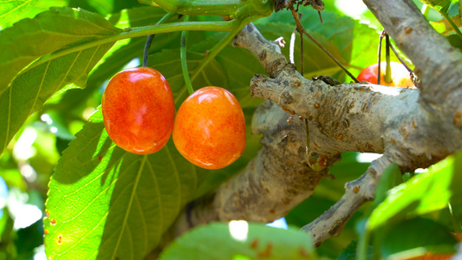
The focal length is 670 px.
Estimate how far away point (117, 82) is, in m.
0.209
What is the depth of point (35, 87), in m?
0.210
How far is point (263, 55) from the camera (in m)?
0.215
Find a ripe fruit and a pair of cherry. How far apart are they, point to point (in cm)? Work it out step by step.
Ripe fruit: pixel (139, 110), depth ≈ 20.6 cm
Pair of cherry: pixel (158, 119), depth ≈ 20.9 cm
Gap across the image ≈ 0.6 cm
Depth gap = 20.9 − 20.6 = 0.3 cm
Distance = √(gap across the image² + depth gap²) = √(0.6² + 0.3²) = 0.7 cm
